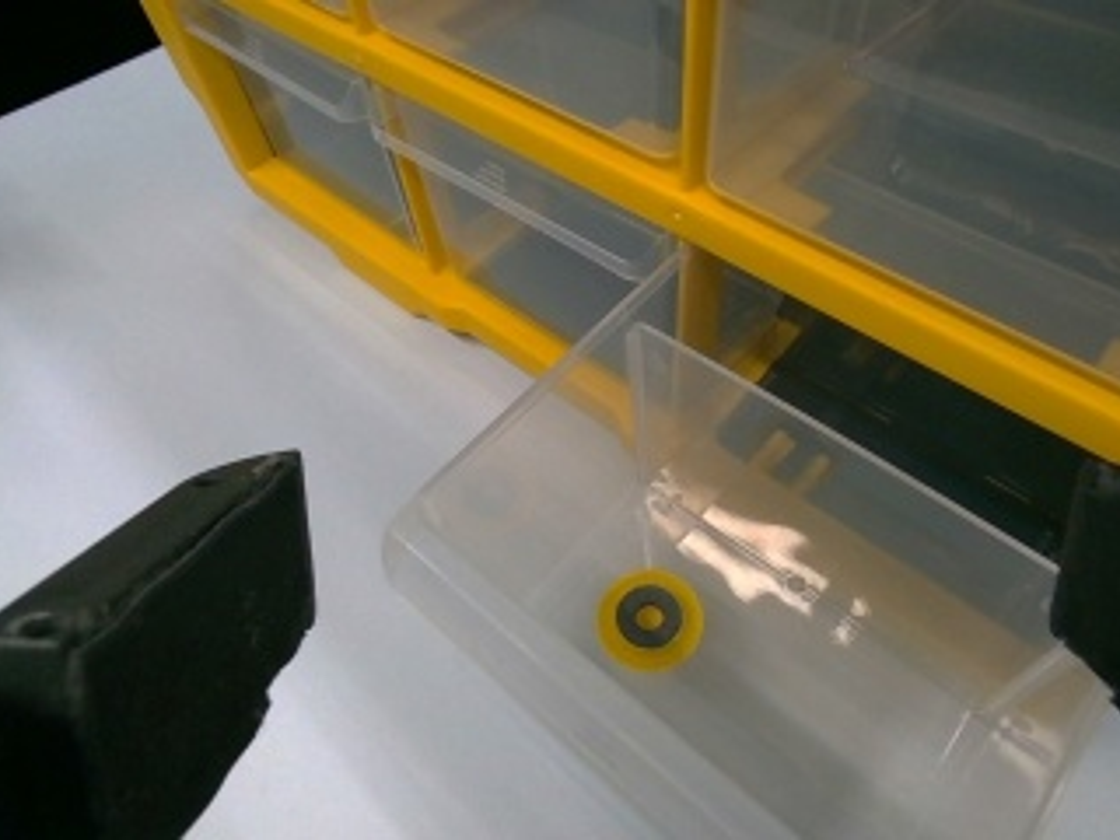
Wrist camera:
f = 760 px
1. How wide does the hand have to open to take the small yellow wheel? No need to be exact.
Close to 28 mm.
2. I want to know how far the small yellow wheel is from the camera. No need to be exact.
214 mm, roughly.
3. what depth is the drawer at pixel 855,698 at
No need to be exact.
Somewhere near 221 mm.
